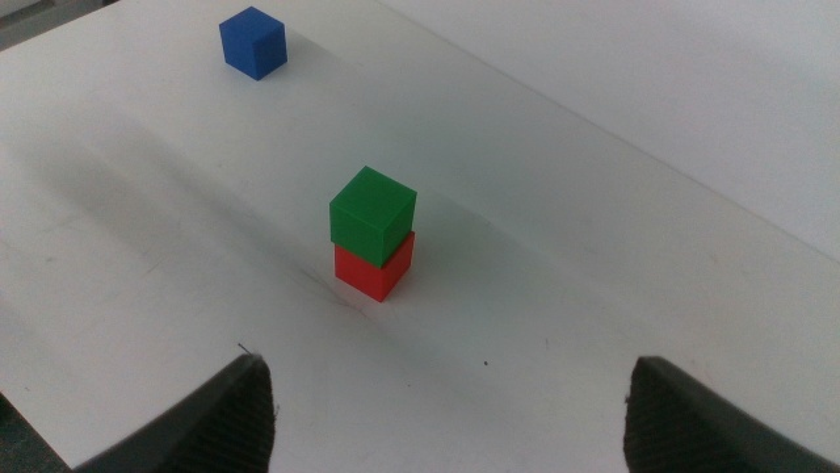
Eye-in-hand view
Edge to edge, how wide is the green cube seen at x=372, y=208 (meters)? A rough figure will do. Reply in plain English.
The green cube seen at x=372, y=208 measures 0.06 metres across.
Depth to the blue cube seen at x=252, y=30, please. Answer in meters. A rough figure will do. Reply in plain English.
Along the camera's viewing axis, the blue cube seen at x=252, y=30 is 0.64 metres out.
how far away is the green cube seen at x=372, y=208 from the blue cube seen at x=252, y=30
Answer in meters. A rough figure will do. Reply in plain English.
distance from the blue cube seen at x=252, y=30 to the green cube seen at x=372, y=208 is roughly 0.31 metres
